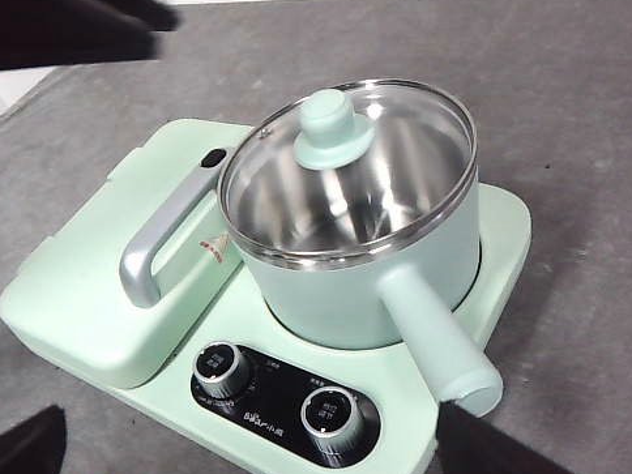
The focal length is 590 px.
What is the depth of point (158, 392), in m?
0.40
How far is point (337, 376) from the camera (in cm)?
36.5
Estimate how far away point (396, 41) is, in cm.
69.2
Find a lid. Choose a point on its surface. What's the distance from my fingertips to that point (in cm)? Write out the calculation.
Where the fingertips would meet: pixel (255, 422), depth ~ 12.3 cm
Lid: pixel (361, 166), depth ~ 36.2 cm
Forward = object depth - fingertip depth = 36.2 - 12.3 = 23.9 cm
Right of the fingertips ~ 6.7 cm
Down from the fingertips ~ -10.1 cm
Distance = sqrt(forward**2 + right**2 + down**2) = sqrt(23.9**2 + 6.7**2 + (-10.1)**2) = 26.8 cm
